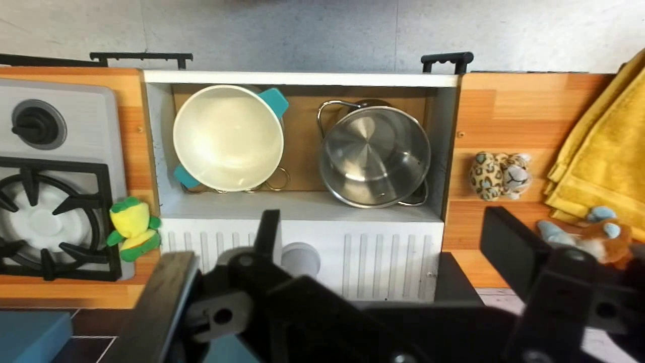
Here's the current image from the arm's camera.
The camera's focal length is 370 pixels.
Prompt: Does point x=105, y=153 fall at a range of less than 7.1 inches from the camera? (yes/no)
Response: no

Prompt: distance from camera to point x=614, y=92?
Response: about 14.2 inches

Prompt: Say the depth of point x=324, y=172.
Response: about 16.9 inches

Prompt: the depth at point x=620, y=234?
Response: about 14.6 inches

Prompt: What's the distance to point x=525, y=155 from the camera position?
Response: about 15.2 inches

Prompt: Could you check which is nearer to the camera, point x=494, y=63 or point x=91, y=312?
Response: point x=91, y=312

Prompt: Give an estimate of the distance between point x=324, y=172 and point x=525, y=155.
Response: about 8.4 inches

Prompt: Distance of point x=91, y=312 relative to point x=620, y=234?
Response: about 23.1 inches

